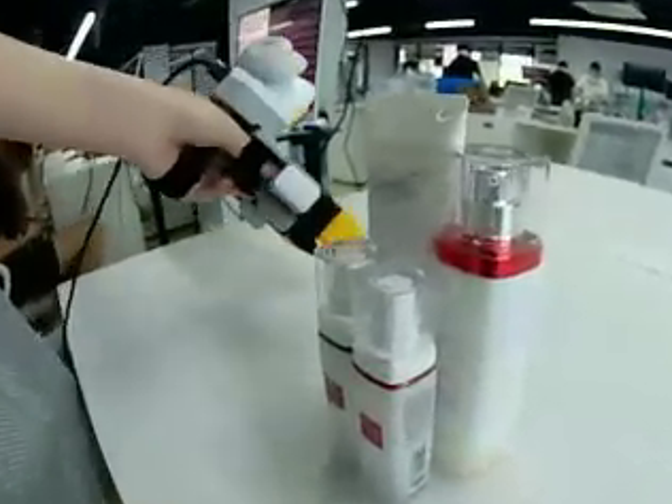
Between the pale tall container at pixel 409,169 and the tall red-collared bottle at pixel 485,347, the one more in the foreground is the tall red-collared bottle.
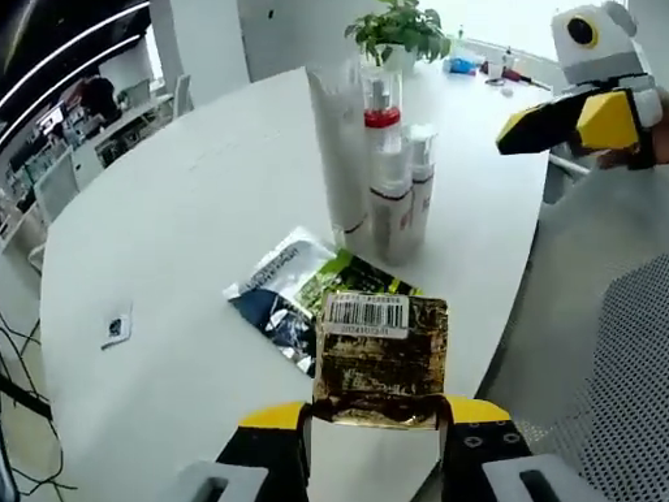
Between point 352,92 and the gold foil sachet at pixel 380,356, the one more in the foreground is the gold foil sachet at pixel 380,356.
